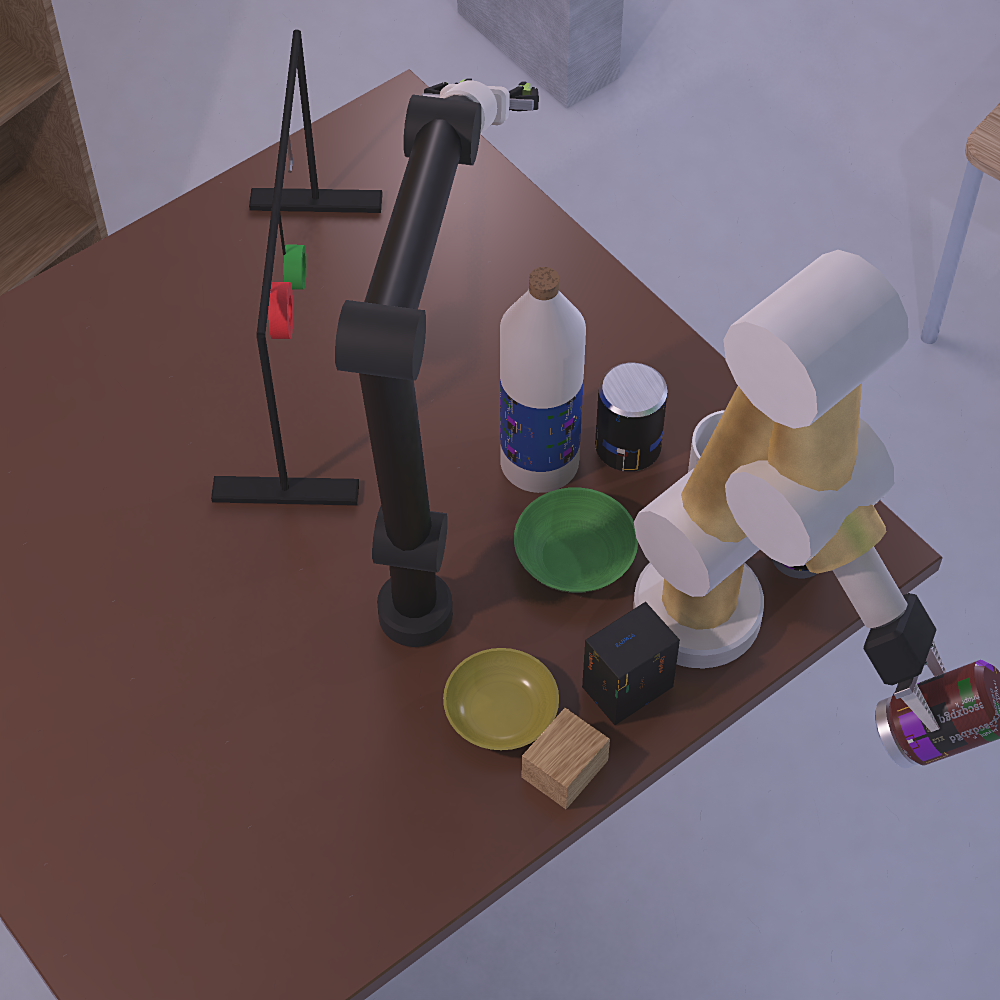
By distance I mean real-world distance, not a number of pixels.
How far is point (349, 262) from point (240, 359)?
189 mm

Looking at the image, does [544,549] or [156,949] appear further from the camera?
[544,549]

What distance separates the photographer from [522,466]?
2.203 meters

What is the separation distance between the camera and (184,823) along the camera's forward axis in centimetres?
201.4

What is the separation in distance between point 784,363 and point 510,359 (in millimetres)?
492

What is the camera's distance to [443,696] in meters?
2.063

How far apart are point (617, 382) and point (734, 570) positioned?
0.958 feet

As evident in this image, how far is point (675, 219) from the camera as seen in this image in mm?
3601

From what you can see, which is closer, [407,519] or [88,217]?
[407,519]

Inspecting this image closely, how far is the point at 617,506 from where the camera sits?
2.184 meters

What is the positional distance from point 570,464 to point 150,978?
0.704m

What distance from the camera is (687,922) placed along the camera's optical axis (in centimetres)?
285.9

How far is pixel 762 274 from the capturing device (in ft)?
11.579

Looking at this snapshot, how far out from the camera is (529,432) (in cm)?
214.6

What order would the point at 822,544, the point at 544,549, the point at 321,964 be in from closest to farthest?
the point at 822,544 → the point at 321,964 → the point at 544,549

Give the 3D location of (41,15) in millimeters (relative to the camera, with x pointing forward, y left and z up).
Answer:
(2832, 640, 677)

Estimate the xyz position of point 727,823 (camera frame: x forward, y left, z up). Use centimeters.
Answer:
(294.5, -33.0, -47.0)
